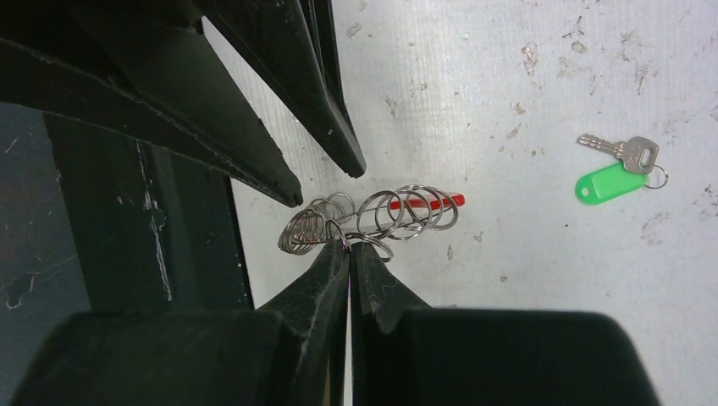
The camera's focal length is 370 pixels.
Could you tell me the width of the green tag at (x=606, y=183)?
The green tag at (x=606, y=183): about 2cm.

